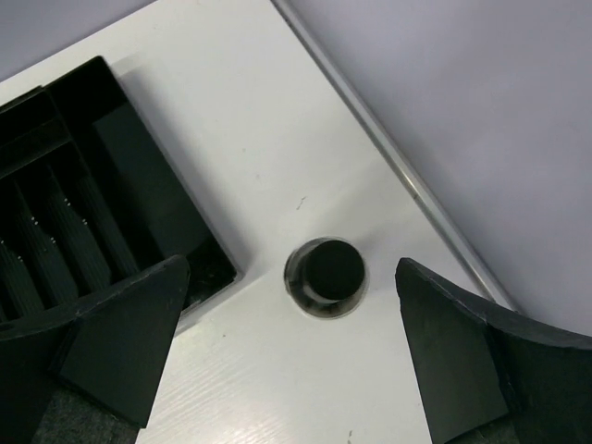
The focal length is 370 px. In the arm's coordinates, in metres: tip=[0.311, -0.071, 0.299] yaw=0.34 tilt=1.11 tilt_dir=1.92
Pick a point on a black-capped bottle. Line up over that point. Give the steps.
Black-capped bottle: pixel (325, 277)
Where the gripper would land: (296, 273)
Gap right in the image ≈ 0.014 m
Gap up in the image ≈ -0.002 m
Image right, in the arm's axes = (cos(yaw), sin(yaw)) = (cos(0.34), sin(0.34)) = (0.943, 0.333)
Image up, in the arm's axes = (-sin(yaw), cos(yaw)) = (-0.333, 0.943)
Move = gap right × image right + gap up × image up = 0.014 × (0.943, 0.333) + (-0.002) × (-0.333, 0.943) = (0.014, 0.003) m
Goal = tip + move = (0.311, -0.071) + (0.014, 0.003) = (0.325, -0.068) m
Distance to move = √(0.014² + 0.003²) = 0.014 m
Already lined up (within 0.02 m)? 0.014 < 0.02, so yes
